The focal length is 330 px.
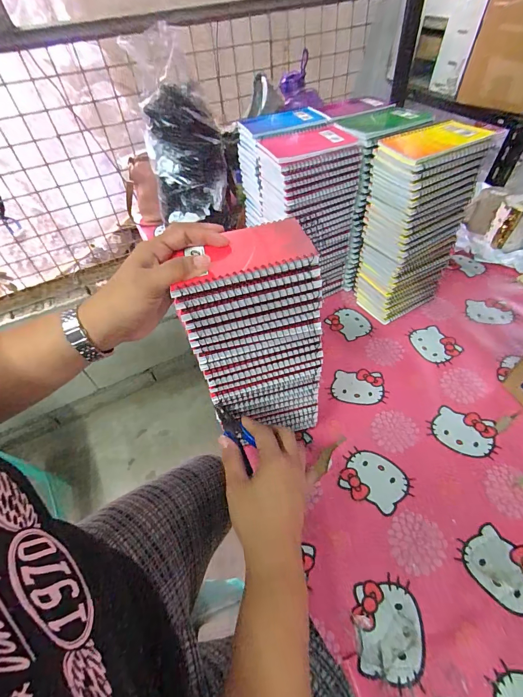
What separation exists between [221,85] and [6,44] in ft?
1.61

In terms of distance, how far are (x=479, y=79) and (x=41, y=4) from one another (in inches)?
63.16

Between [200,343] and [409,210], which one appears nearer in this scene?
[200,343]

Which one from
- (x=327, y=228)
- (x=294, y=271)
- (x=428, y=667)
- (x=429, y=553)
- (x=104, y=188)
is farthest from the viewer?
(x=104, y=188)

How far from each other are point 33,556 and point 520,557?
478 mm

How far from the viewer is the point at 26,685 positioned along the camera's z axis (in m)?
0.16

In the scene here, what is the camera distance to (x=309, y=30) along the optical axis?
900 millimetres

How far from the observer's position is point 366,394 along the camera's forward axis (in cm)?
52.5

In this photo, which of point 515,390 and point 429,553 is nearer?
point 429,553

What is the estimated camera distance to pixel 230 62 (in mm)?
886

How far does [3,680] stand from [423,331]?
637 millimetres

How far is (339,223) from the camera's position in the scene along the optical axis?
1.840 ft

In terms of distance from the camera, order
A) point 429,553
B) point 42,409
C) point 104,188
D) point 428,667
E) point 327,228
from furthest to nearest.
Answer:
point 42,409
point 104,188
point 327,228
point 429,553
point 428,667

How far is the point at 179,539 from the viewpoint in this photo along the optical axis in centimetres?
48.1

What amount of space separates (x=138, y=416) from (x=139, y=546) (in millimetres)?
973

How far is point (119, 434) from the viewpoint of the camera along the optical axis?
1310mm

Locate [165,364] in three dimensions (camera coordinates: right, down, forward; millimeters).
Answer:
(-415, 67, 1418)

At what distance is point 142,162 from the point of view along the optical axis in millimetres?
820

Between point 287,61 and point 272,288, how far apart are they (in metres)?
0.97

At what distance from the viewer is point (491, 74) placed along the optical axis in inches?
32.05

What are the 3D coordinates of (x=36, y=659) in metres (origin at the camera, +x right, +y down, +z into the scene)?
(-0.113, 0.156, 0.165)

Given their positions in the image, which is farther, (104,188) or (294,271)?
(104,188)

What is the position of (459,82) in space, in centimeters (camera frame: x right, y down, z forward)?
(53.5, -71.7, 88.9)
